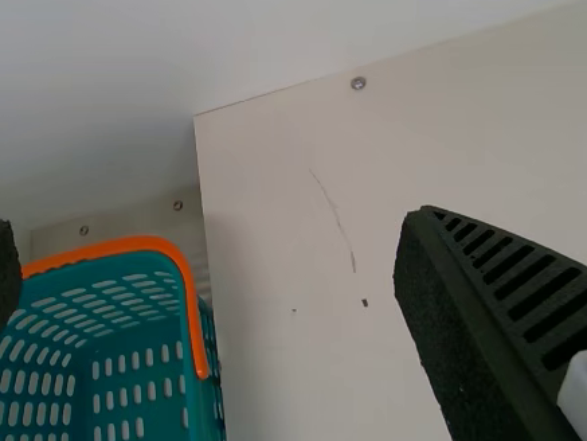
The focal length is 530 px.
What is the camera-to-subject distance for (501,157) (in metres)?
0.46

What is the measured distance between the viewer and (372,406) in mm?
412

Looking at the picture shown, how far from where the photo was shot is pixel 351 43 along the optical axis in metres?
0.48

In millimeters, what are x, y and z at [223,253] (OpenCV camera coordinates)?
(-65, 30, 482)

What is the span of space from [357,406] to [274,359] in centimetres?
7.4

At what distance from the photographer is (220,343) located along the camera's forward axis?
0.46 meters

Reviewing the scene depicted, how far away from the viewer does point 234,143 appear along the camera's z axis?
519mm

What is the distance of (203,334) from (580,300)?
13.87 inches

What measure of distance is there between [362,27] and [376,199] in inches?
6.07

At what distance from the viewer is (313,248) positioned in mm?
465

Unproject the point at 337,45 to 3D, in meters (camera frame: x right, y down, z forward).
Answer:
(0.041, -0.162, 0.478)

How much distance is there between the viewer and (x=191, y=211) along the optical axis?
0.67 meters

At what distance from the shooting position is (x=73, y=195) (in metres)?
0.64

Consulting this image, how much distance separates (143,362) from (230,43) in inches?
14.96

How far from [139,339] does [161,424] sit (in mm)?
98

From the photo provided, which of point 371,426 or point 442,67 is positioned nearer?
point 371,426

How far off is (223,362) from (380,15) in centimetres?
32.8

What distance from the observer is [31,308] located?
20.25 inches

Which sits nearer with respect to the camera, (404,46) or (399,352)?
(399,352)

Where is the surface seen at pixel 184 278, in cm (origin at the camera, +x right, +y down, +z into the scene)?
(-8.6, 4.6, 41.3)

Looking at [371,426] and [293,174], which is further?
[293,174]
